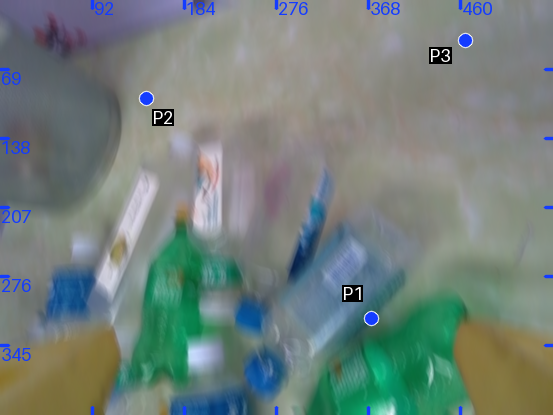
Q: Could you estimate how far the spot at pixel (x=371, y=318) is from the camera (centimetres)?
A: 26.7
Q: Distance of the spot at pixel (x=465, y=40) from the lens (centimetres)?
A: 28.7
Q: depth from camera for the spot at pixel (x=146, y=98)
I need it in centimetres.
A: 47.8
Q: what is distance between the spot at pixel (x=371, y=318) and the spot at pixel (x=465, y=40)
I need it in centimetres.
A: 24.9
